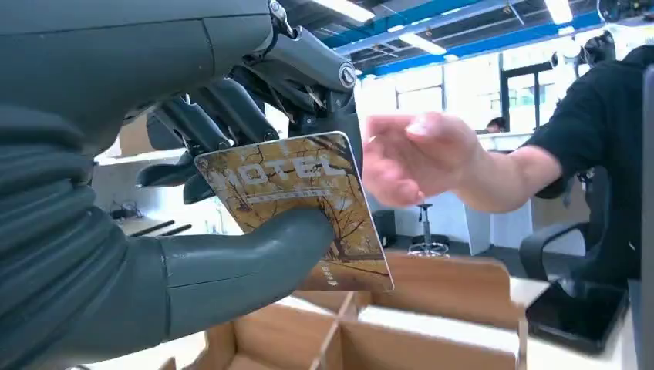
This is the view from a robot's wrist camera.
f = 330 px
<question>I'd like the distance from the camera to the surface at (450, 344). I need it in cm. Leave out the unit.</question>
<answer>17.4</answer>
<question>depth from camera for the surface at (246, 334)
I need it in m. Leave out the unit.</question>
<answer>0.256</answer>
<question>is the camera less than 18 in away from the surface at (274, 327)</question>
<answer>yep</answer>
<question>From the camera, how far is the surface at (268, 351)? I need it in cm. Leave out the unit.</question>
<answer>24.6</answer>
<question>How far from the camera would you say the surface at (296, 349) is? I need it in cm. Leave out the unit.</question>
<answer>23.0</answer>
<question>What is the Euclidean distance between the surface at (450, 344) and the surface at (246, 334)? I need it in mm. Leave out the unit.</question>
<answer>157</answer>
